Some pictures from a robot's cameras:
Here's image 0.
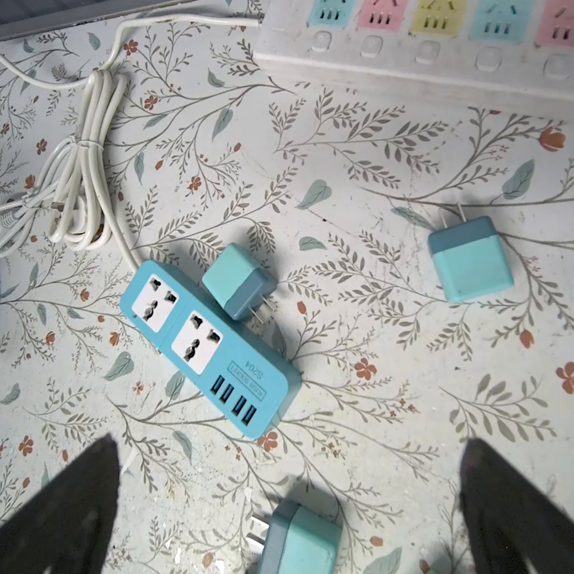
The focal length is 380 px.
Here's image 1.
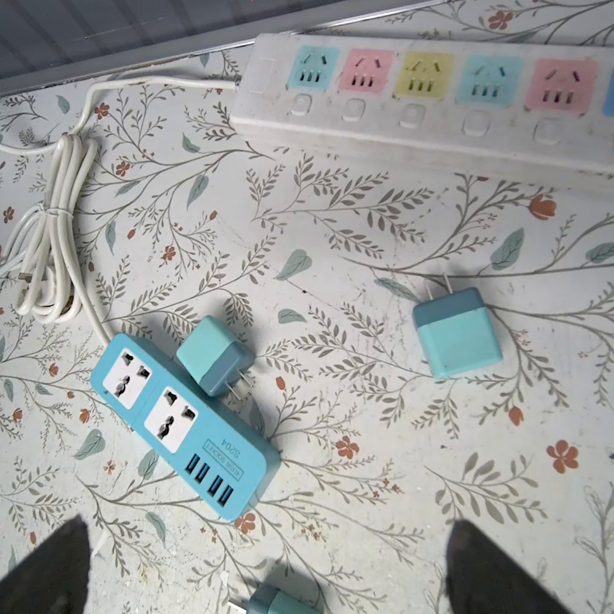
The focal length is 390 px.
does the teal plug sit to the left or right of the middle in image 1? right
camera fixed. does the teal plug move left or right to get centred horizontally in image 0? left
